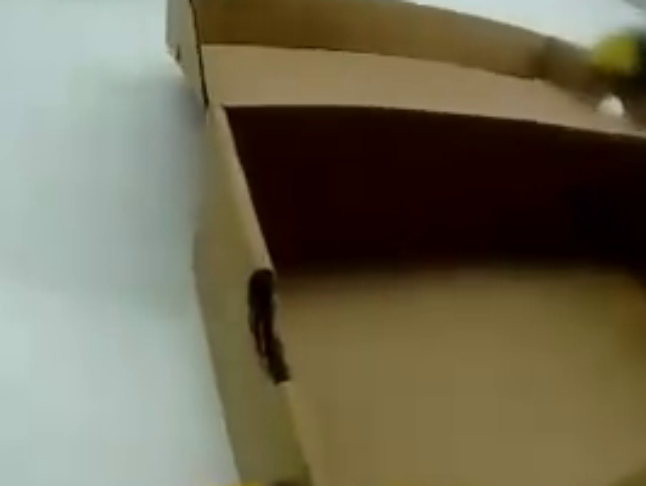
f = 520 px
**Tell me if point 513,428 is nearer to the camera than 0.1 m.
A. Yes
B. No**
B. No

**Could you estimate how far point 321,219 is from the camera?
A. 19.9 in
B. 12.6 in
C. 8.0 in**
C. 8.0 in

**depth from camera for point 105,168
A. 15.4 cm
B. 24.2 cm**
B. 24.2 cm

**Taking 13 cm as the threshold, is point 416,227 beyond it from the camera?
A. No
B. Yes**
B. Yes

